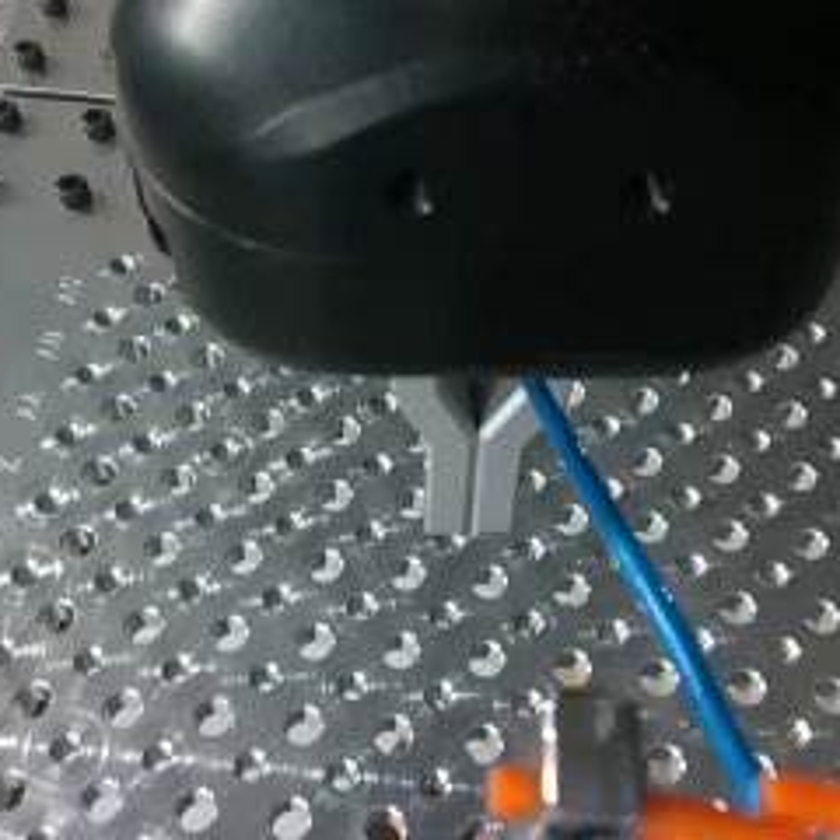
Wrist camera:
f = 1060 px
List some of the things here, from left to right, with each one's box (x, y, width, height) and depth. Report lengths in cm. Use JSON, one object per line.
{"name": "black metal bolt", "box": [14, 38, 32, 36], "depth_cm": 35.4}
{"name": "black metal bolt", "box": [56, 175, 35, 35], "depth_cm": 31.7}
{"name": "black metal bolt", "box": [80, 108, 36, 36], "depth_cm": 33.5}

